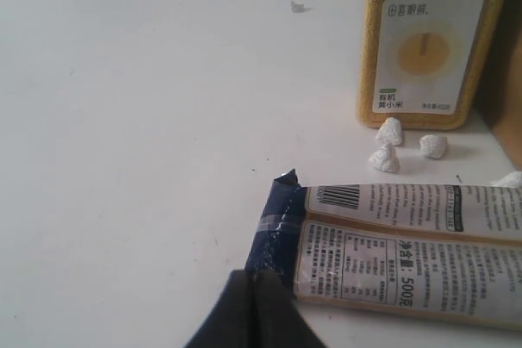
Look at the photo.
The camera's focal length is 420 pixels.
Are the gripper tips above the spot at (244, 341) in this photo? yes
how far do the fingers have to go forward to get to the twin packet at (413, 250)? 3.5 inches
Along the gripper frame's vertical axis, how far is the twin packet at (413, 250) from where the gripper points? down by 1.3 inches
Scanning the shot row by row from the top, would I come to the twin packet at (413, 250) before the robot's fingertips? yes
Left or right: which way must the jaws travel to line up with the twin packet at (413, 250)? right
